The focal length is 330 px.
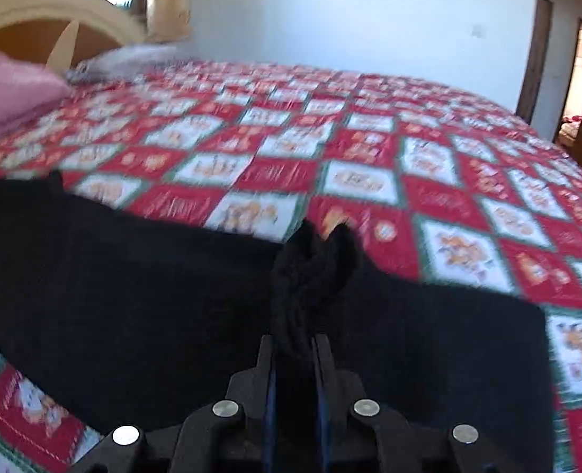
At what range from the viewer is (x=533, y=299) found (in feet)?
0.681

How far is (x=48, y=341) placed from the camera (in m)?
0.152

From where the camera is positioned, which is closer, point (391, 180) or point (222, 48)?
point (391, 180)

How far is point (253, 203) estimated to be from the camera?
11.88 inches

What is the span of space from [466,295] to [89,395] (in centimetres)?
22.4

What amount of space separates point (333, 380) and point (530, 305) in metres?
0.167

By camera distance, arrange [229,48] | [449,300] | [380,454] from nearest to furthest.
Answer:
1. [380,454]
2. [449,300]
3. [229,48]

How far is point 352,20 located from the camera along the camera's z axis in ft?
6.249

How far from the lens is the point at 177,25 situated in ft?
5.116

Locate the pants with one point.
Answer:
(313, 277)

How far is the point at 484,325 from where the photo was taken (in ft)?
0.514

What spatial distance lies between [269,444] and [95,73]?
142.0cm

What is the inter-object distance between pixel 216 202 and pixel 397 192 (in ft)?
0.613

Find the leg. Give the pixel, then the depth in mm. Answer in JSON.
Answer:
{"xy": [127, 297], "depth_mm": 174}

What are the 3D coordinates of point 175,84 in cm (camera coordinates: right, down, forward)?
(-33.6, -45.1, 83.7)

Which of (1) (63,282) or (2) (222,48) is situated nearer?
(1) (63,282)

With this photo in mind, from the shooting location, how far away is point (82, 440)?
0.125 metres

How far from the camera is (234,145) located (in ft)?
1.422

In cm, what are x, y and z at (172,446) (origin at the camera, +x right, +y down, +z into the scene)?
(-2.8, 4.8, 6.0)
